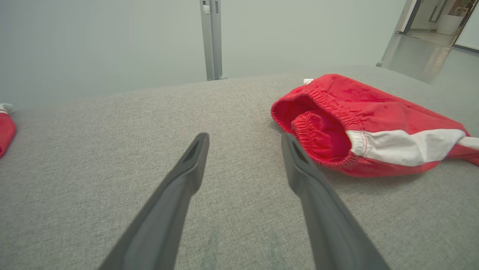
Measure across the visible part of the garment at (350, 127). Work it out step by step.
True size ≈ 19.2 cm
Edge pixels: (278, 99), (439, 162)
Size in pixels = sqrt((439 - 278)^2 + (162 - 99)^2) = 173 px
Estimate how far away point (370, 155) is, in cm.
15.9
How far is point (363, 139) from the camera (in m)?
0.157
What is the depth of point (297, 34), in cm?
77.0
